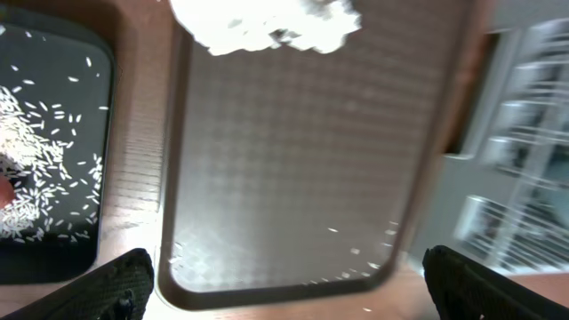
Question: If only the gripper can be moved, which way, left or right, should it go in the camera image to line up with the white tissue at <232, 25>?
Answer: Left

Question: If the gripper sweeps from the far right of the camera view to the far left, does it pass the white tissue before or after passing its current position?
Answer: After

Question: If the black tray at <48, 44> were pushed a little toward the left edge of the frame, would it get farther from the centre?
Answer: Yes

